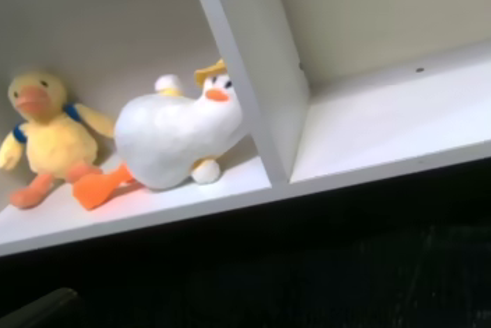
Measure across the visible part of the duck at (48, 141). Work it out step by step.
Actual size ≈ 8.9 cm
Edges: (9, 135), (97, 150)
Size in pixels = √((97 − 9)² + (150 − 135)²) = 89 px
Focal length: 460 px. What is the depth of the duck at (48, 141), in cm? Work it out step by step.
Depth = focal length × actual size / size in pixels = 460 × 8.9 / 89 = 46.0 cm
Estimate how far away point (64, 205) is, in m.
0.430
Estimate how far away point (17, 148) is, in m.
0.476
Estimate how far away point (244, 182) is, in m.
0.362
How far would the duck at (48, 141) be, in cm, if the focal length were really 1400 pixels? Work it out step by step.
Depth = focal length × actual size / size in pixels = 1400 × 8.9 / 89 = 140.0 cm
